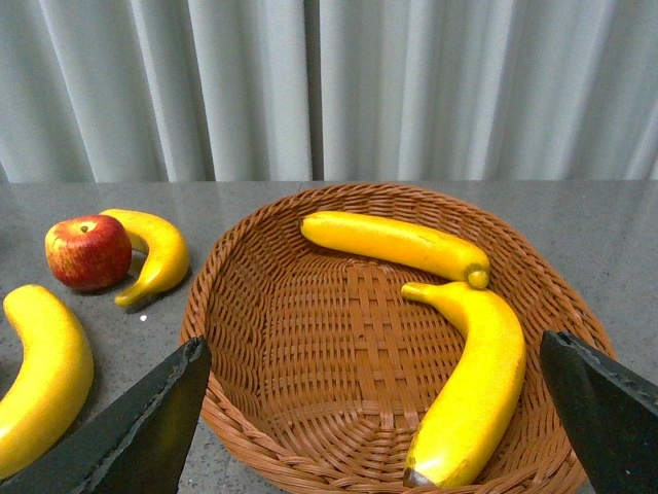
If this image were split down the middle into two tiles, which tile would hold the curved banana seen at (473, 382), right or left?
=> right
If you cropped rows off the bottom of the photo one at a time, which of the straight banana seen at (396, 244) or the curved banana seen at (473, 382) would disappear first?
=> the curved banana
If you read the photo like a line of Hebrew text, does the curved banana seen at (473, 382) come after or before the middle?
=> before
